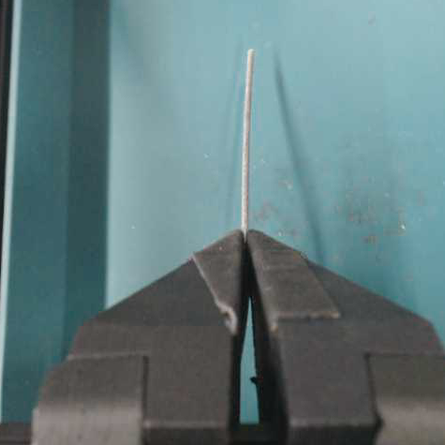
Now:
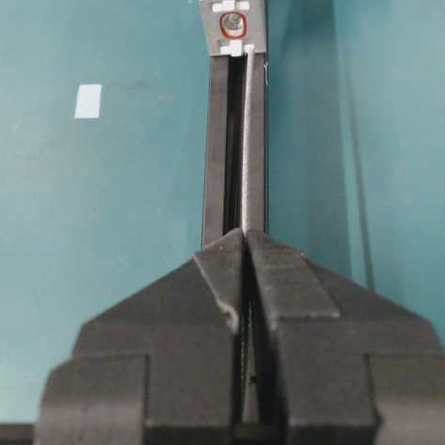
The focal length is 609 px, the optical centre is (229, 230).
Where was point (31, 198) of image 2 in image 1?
out of view
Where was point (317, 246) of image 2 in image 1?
[76, 173]
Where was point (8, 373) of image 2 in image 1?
out of view
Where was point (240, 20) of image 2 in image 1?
out of view
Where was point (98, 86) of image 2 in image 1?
out of view
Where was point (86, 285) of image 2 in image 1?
out of view
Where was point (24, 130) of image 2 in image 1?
out of view
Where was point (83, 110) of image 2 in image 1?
out of view
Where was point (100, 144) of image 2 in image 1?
out of view
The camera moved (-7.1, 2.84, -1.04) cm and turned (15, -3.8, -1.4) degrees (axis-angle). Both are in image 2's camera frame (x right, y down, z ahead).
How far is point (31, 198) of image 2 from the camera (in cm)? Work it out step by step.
Same point in image 1: out of view, so can't triangulate
Depth by eye ≈ 24.7 cm
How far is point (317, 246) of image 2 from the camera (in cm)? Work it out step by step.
Same point in image 1: (76, 173)
Lens distortion: small
With the camera's turn undone = (76, 173) rotated by (-15, 3.8, 1.4) degrees = (117, 330)
Shift in x = 117 - 317 = -200 px
Pixels from centre = 117 - 229 = -112 px
Depth = (focal length · move right - pixels from centre · move ahead) / shift = (609 · (-7.1) - (-112) · (-1.04)) / (-200) = (-4323.9 - 116.48) / (-200) = -4440.38 / (-200) = 22.2 cm
